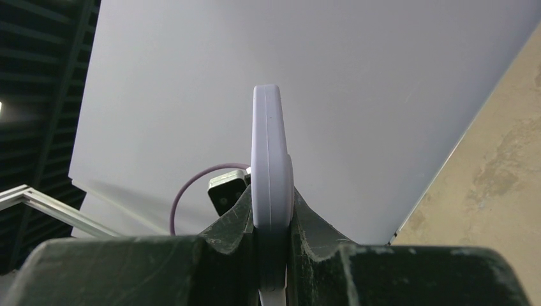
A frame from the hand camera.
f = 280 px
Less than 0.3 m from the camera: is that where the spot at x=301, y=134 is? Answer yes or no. no
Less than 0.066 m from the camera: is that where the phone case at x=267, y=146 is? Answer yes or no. no
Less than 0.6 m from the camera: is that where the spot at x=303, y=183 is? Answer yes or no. no
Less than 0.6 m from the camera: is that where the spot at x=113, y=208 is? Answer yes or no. no
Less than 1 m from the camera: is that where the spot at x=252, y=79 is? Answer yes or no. yes
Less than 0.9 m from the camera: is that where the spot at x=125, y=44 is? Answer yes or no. yes
